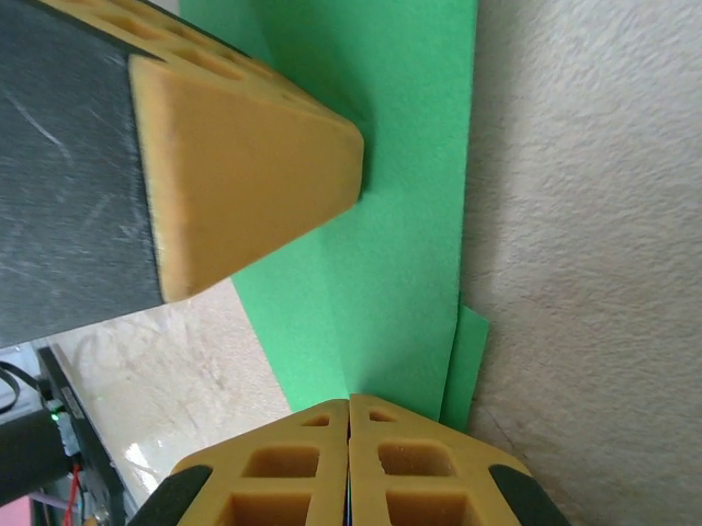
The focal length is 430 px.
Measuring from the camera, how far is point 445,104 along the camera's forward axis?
0.070m

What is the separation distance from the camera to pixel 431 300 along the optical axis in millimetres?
79

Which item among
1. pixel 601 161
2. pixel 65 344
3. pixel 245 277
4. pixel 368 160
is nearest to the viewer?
pixel 601 161

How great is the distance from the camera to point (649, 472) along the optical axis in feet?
0.200

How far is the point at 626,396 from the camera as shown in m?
0.061

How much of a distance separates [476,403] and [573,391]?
0.018 meters

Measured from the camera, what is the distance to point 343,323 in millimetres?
98

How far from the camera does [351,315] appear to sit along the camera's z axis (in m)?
0.096

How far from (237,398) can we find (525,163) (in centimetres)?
12.4

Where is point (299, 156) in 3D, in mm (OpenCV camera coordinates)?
(-8, -17, 69)

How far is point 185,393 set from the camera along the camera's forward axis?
0.185m

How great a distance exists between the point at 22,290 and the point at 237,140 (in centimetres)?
3.9

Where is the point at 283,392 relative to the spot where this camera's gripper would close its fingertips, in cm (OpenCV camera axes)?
(-2.0, 0.5, 3.3)

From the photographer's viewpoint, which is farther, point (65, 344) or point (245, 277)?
point (65, 344)

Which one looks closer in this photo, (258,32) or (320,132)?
(320,132)

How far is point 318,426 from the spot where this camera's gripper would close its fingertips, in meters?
0.019

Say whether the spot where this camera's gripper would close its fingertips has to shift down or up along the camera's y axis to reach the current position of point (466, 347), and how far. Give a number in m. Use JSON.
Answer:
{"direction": "up", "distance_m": 0.018}

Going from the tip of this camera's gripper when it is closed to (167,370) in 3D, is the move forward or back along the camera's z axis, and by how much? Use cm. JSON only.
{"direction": "forward", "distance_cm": 10.2}

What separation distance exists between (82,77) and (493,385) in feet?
0.251

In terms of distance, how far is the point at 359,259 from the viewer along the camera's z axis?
0.296ft

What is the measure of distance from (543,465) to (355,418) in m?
0.033

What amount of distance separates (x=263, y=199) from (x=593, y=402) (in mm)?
59

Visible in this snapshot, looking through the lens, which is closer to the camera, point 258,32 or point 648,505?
point 648,505

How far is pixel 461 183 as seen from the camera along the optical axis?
7.1 cm

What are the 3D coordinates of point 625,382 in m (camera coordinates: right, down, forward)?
(0.039, 0.017, 0.061)

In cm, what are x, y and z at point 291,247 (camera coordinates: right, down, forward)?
(-1.4, -0.3, 10.6)

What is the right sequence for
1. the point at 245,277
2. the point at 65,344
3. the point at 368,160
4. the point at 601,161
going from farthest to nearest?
the point at 65,344, the point at 245,277, the point at 368,160, the point at 601,161
